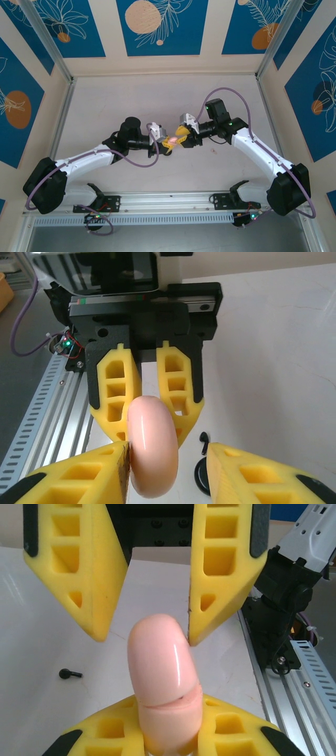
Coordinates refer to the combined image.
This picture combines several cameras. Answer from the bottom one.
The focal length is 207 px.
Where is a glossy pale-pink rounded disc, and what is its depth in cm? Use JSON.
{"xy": [160, 662], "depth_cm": 5.7}
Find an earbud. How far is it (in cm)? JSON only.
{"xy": [69, 673], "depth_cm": 30.2}
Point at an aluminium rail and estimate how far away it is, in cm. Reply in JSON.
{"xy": [294, 678], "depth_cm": 33.6}
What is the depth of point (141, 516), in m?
0.116
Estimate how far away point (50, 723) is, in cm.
25.8
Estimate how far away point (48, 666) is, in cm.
31.9
